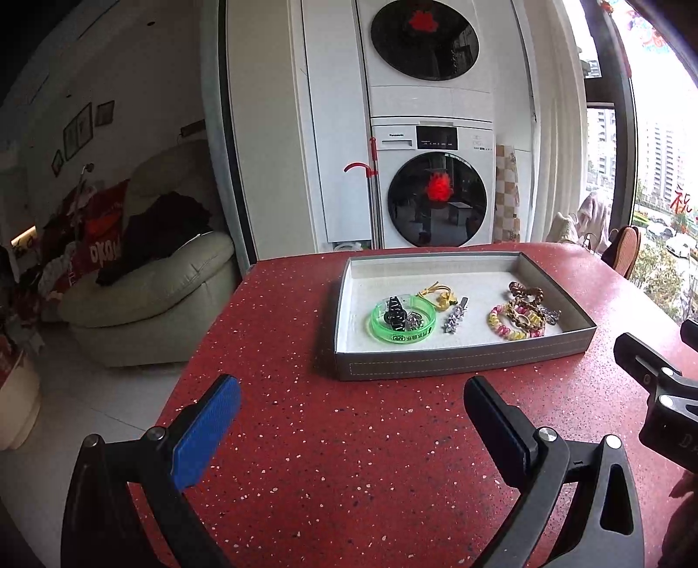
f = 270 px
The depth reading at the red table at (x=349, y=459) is 7.0 inches.
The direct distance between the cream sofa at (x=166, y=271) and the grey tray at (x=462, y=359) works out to 36.3 inches.
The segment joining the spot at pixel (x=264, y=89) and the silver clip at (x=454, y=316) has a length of 38.6 inches.
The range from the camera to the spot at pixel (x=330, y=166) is 45.5 inches.
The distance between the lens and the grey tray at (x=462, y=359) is 8.9 inches.
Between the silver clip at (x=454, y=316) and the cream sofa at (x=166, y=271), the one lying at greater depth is the cream sofa.
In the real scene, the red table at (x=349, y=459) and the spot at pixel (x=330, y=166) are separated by 48.5 inches, point to point.
